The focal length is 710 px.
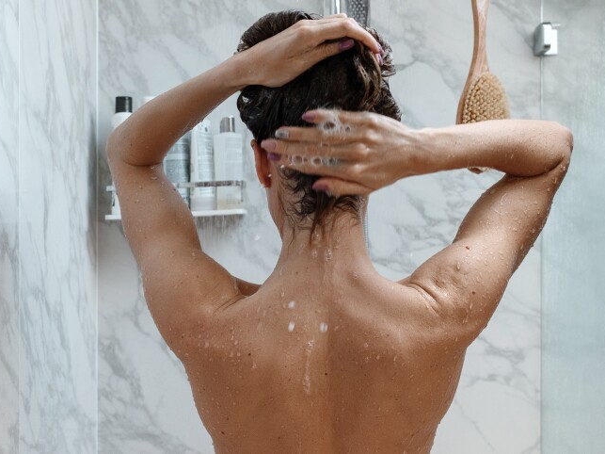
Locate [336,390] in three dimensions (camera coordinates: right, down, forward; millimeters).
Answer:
(49, 235, 1029)

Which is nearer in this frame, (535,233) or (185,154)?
(535,233)

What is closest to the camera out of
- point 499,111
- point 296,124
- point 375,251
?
point 296,124

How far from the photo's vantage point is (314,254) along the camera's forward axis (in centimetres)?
104

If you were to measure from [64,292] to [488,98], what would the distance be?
1.06m

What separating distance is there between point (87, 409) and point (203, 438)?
0.31 m

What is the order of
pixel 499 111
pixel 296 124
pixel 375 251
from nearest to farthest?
pixel 296 124, pixel 499 111, pixel 375 251

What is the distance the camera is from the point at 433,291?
1036 mm

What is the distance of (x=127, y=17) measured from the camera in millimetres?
1905

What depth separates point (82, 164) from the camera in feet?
5.86

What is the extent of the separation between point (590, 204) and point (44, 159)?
1220 millimetres

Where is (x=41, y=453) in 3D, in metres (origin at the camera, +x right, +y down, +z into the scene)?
(-0.54, 0.47, 1.49)

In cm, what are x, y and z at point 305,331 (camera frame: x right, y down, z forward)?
(0, 15, 101)

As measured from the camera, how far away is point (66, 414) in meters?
1.67

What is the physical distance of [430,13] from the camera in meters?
1.88

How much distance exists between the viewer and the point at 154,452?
6.26ft

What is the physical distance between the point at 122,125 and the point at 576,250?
1.12m

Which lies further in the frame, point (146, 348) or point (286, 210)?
point (146, 348)

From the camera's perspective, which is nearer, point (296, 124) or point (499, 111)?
point (296, 124)

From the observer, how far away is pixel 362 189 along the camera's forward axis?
96cm

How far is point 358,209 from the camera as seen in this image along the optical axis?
3.53 ft

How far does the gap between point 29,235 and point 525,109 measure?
126cm

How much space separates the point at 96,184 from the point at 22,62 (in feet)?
1.72
